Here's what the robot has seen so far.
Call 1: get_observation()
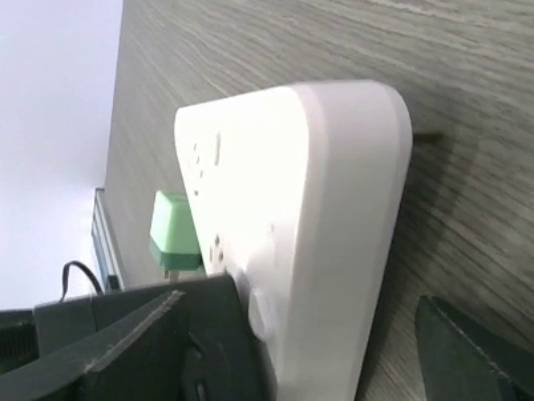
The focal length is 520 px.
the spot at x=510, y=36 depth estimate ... 0.13 m
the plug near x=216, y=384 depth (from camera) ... 0.15 m
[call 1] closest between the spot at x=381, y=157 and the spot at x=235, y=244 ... the spot at x=381, y=157
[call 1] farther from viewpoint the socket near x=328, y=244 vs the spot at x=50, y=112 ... the spot at x=50, y=112
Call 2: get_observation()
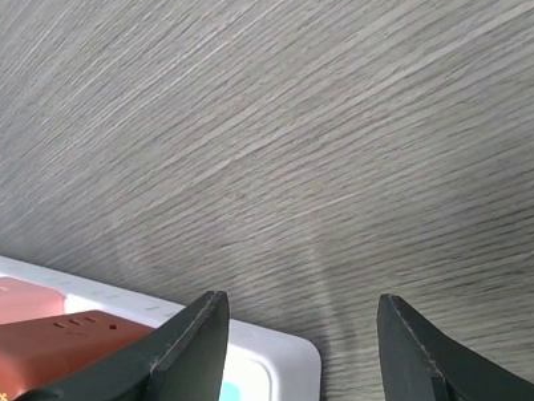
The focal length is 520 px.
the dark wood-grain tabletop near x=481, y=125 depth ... 0.15 m
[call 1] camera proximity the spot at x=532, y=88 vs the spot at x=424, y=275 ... the spot at x=532, y=88
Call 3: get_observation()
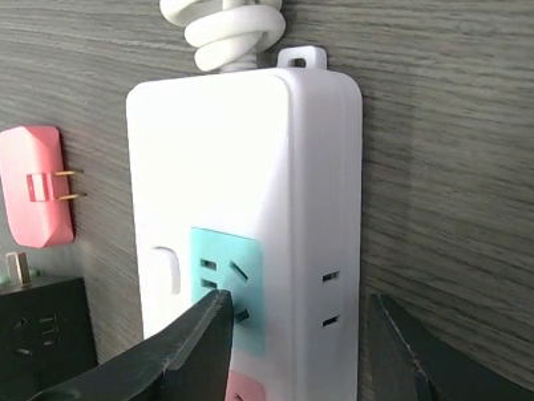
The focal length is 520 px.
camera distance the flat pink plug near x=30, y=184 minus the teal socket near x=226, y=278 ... 0.14 m
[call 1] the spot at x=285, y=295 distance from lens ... 0.14 m
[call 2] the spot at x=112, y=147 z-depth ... 0.27 m
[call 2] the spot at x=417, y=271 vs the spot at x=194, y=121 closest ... the spot at x=417, y=271
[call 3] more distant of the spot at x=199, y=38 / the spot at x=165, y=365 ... the spot at x=199, y=38
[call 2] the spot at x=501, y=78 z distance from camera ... 0.15 m
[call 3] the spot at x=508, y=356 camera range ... 0.12 m
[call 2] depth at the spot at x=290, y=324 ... 0.20 m
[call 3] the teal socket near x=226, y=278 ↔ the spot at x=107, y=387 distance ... 0.07 m
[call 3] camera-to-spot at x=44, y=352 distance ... 0.27 m
